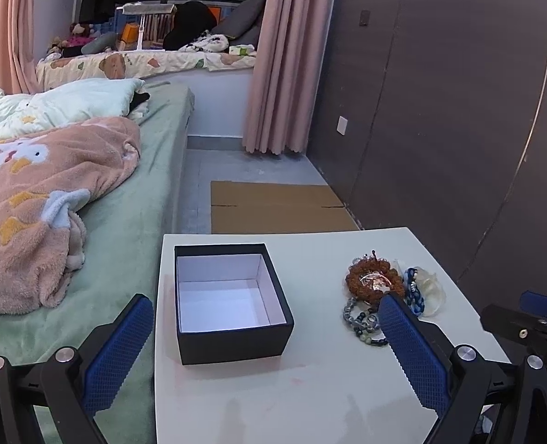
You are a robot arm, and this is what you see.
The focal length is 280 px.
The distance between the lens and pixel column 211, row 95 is 1.65 meters.
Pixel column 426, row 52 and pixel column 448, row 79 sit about 0.17 meters from each other.
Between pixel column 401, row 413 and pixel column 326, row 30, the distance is 1.89 meters.
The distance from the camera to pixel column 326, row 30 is 1.46 meters.
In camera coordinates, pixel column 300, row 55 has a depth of 1.49 meters.
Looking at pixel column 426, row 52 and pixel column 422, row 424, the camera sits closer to pixel column 422, row 424.
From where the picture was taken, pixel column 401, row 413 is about 0.22 meters away.
